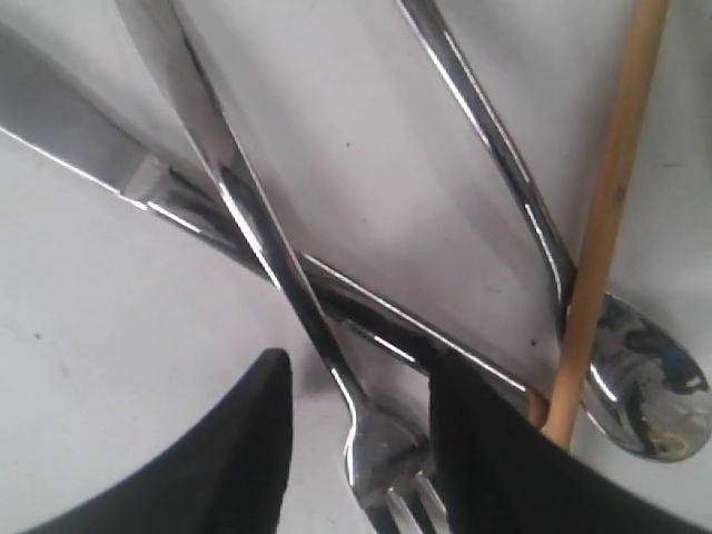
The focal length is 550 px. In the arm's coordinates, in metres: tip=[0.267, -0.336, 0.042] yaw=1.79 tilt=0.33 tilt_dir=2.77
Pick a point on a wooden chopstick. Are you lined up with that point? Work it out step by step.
Wooden chopstick: at (649, 19)
Spot straight below the gripper: (354, 374)
Gap right in the image ≈ 0.065 m
Gap up in the image ≈ 0.082 m
Image right, in the arm's axes = (cos(yaw), sin(yaw)) = (cos(1.79), sin(1.79)) = (-0.217, 0.976)
Image up, in the arm's axes = (-sin(yaw), cos(yaw)) = (-0.976, -0.217)
Move = gap right × image right + gap up × image up = 0.065 × (-0.217, 0.976) + 0.082 × (-0.976, -0.217) = (-0.094, 0.046) m
Goal = tip + move = (0.267, -0.336) + (-0.094, 0.046) = (0.173, -0.290) m
Distance to move = √((-0.094)² + 0.046²) = 0.105 m
Lined up (within 0.02 m)? 0.105 ≥ 0.02, so no
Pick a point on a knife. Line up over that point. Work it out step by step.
Knife: at (46, 114)
Spot straight below the gripper: (354, 374)
Gap right in the image ≈ -0.065 m
Gap up in the image ≈ 0.058 m
Image right, in the arm's axes = (cos(yaw), sin(yaw)) = (cos(1.79), sin(1.79)) = (-0.217, 0.976)
Image up, in the arm's axes = (-sin(yaw), cos(yaw)) = (-0.976, -0.217)
Move = gap right × image right + gap up × image up = -0.065 × (-0.217, 0.976) + 0.058 × (-0.976, -0.217) = (-0.043, -0.076) m
Goal = tip + move = (0.267, -0.336) + (-0.043, -0.076) = (0.224, -0.412) m
Distance to move = √((-0.043)² + (-0.076)²) = 0.087 m
Lined up to begin with (within 0.02 m)? 0.087 ≥ 0.02, so no
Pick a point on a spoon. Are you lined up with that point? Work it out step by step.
Spoon: at (646, 394)
Spot straight below the gripper: (354, 374)
Gap right in the image ≈ 0.061 m
Gap up in the image ≈ -0.001 m
Image right, in the arm's axes = (cos(yaw), sin(yaw)) = (cos(1.79), sin(1.79)) = (-0.217, 0.976)
Image up, in the arm's axes = (-sin(yaw), cos(yaw)) = (-0.976, -0.217)
Move = gap right × image right + gap up × image up = 0.061 × (-0.217, 0.976) + (-0.001) × (-0.976, -0.217) = (-0.012, 0.060) m
Goal = tip + move = (0.267, -0.336) + (-0.012, 0.060) = (0.255, -0.276) m
Distance to move = √((-0.012)² + 0.060²) = 0.061 m
Lined up (within 0.02 m)? 0.061 ≥ 0.02, so no
